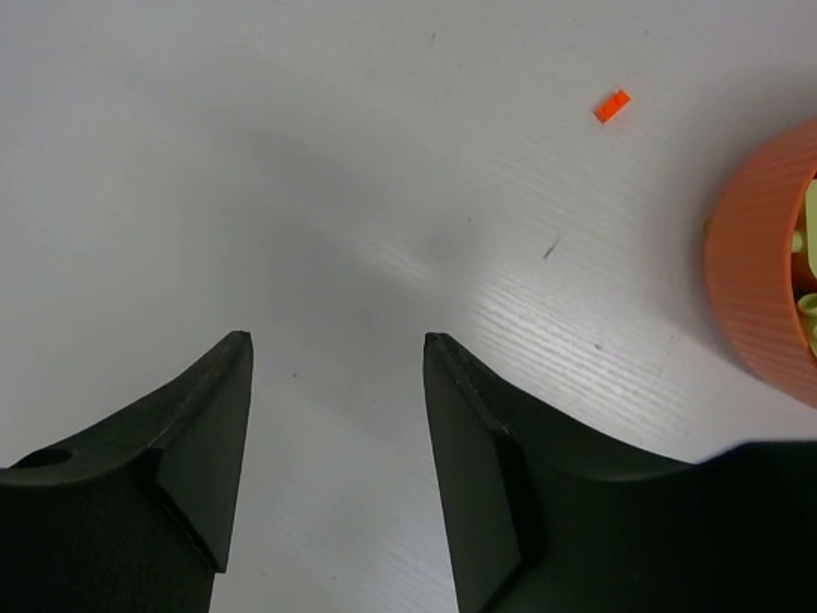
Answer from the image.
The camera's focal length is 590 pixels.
Operator: To center the gripper on the orange container at (x=759, y=208), go left or right?
Robot: right
Operator: How far is the tiny orange brick at (x=604, y=113) beyond where the jaws currently end, along the gripper axis?
Robot: 17.8 cm
Operator: teleop check: sideways distance from claw to the tiny orange brick at (x=604, y=113)?
Robot: right by 14.0 cm
Operator: how far ahead along the gripper direction is the orange container at (x=759, y=208)
Robot: 9.1 cm
